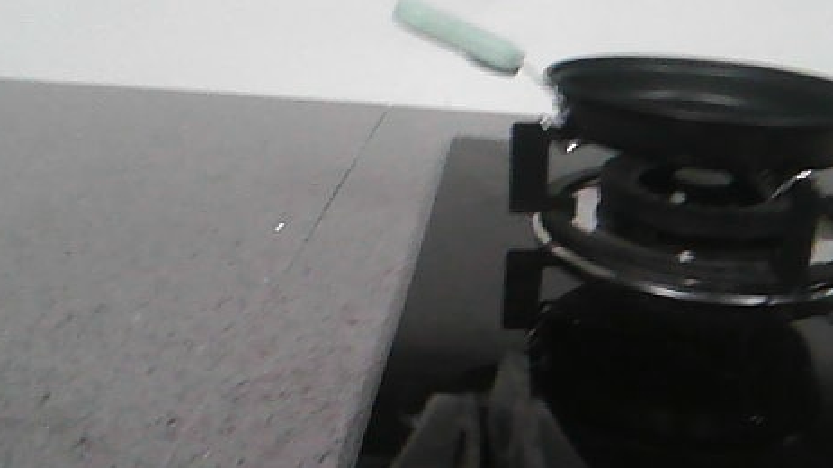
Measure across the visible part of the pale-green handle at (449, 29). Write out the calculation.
Physical size ≈ 6.4 cm
Opposite edges: (397, 3), (520, 65)
Size in pixels = √((520 - 397)² + (65 - 3)²) = 138 px
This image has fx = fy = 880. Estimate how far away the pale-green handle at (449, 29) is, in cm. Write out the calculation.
Depth = focal length · physical size / size in pixels = 880 · 6.4 / 138 = 40.8 cm
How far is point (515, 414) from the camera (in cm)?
11.1
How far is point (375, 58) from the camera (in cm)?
72.7
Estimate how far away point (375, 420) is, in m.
0.309
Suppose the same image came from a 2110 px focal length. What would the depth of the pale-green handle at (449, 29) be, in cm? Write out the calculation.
Depth = focal length · physical size / size in pixels = 2110 · 6.4 / 138 = 97.9 cm
